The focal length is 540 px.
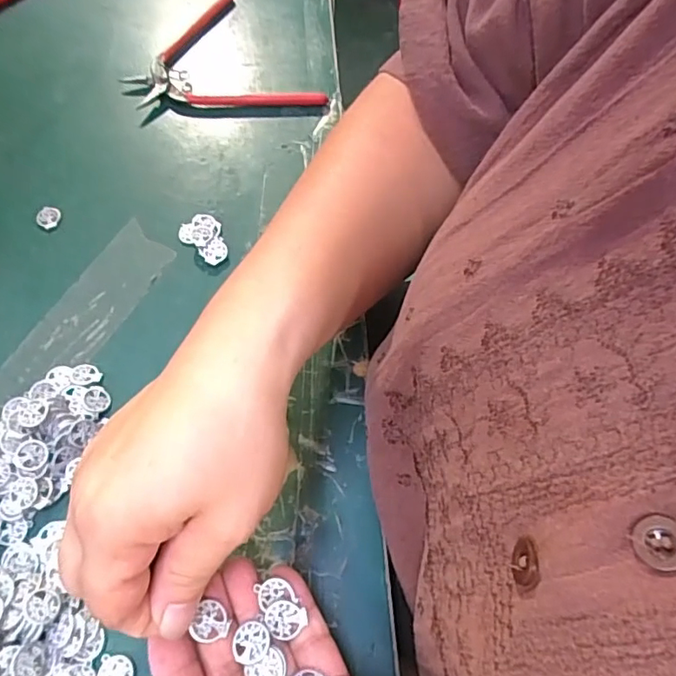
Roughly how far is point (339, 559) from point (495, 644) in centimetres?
10.9

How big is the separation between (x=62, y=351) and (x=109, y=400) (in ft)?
0.145

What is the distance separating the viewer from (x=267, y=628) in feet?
0.689

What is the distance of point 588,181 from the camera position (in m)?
0.159

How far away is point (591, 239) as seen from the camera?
0.157m

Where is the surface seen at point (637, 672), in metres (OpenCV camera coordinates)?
(0.071, 0.079, 0.131)

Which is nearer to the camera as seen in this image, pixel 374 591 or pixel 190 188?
pixel 374 591

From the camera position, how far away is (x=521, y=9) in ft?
0.725

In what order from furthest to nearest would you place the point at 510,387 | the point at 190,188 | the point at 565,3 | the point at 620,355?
the point at 190,188 > the point at 565,3 > the point at 510,387 > the point at 620,355

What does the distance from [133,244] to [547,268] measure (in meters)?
0.260

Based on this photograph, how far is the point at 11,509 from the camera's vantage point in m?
0.253

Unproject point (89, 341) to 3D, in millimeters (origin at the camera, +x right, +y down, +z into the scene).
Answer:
(-143, 2, 304)

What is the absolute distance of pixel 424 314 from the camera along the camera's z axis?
19.9 cm

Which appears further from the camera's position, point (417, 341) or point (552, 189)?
point (417, 341)

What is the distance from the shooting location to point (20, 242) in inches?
13.08

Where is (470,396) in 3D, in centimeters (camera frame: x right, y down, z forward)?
(4.4, 2.0, 18.2)

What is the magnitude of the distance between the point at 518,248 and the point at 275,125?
269mm

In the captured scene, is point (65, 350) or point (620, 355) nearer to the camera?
point (620, 355)

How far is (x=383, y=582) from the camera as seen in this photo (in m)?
0.254

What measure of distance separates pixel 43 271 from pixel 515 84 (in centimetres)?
28.2

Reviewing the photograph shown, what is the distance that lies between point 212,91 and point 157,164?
0.155m

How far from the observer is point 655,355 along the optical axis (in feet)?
0.470

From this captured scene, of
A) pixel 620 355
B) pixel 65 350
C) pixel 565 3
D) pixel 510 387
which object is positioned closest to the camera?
pixel 620 355
